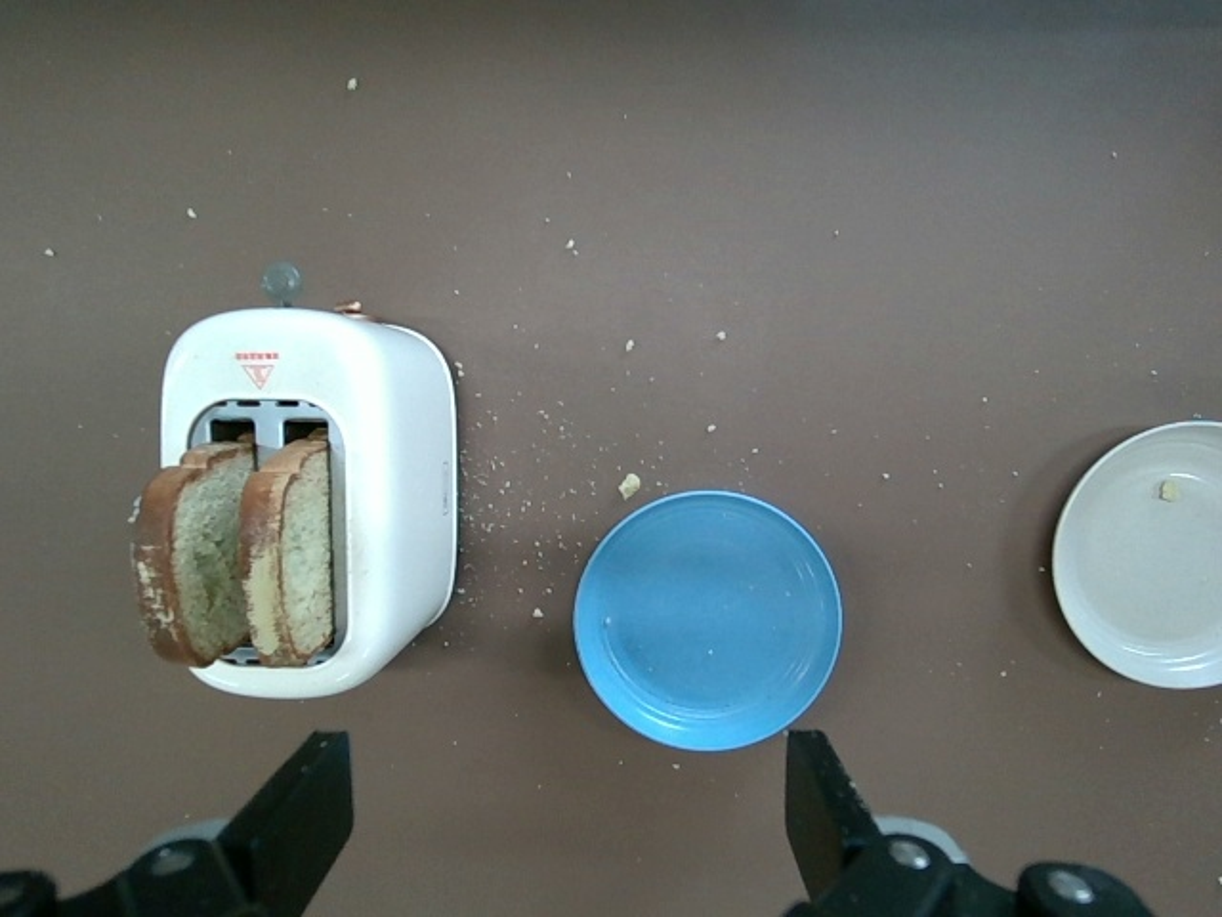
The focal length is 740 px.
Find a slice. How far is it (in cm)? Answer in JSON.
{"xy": [184, 539], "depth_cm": 34.7}
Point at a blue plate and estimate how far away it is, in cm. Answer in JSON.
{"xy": [707, 621], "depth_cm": 56.4}
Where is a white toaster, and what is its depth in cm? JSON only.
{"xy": [273, 373], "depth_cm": 39.9}
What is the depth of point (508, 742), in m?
0.58
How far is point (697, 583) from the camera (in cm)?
56.1
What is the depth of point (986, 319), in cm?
54.1
